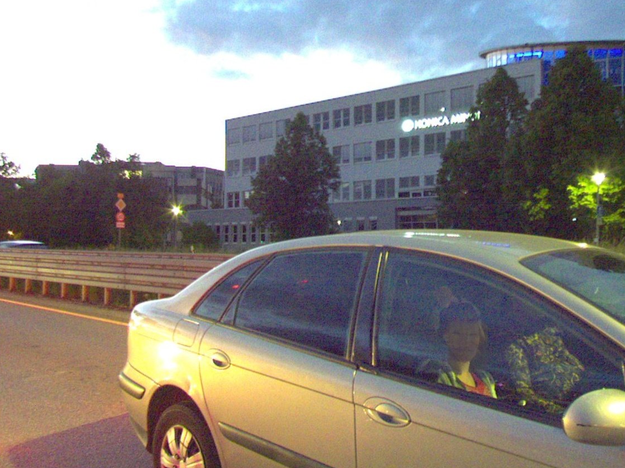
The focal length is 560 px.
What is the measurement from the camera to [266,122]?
62.3 metres

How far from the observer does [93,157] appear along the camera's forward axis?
65.4 meters

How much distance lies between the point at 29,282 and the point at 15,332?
20.9 feet

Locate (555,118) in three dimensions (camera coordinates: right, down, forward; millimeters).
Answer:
(12689, -5861, 28314)

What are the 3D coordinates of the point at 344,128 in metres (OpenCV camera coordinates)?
(3.73, -11.68, 62.71)

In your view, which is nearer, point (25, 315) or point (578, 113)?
point (25, 315)

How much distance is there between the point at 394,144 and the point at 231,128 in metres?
22.5

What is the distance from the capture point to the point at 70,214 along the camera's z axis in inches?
2507

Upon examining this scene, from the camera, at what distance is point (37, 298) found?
13998 millimetres

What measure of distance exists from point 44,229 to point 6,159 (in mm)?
9289

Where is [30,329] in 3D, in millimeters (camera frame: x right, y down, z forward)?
(-4561, 1508, 9286)

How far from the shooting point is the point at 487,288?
2818 mm

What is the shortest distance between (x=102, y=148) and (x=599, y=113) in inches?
2183

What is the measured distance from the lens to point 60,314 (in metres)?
11.0

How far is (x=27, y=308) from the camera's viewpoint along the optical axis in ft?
39.1

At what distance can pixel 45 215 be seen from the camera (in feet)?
229

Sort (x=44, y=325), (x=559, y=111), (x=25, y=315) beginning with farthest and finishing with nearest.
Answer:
(x=559, y=111) > (x=25, y=315) > (x=44, y=325)

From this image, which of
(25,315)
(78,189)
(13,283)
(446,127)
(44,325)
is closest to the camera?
(44,325)

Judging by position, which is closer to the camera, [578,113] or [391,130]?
[578,113]

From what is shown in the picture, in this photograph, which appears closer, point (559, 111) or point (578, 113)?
point (578, 113)

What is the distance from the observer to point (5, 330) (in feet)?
30.4

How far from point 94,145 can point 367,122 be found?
33.3 m

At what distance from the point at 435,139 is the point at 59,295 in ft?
132
